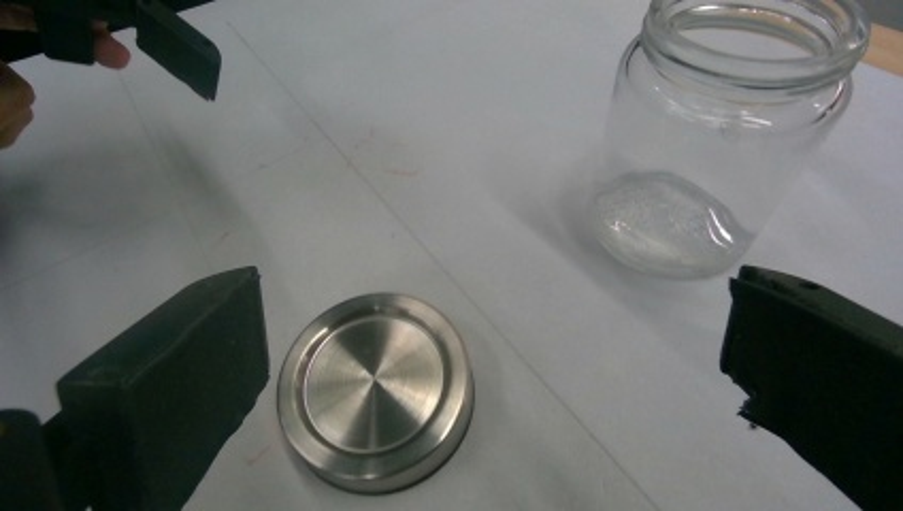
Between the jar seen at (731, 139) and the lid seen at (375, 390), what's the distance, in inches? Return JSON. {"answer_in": 5.9}
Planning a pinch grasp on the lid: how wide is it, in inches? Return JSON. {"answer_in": 2.7}
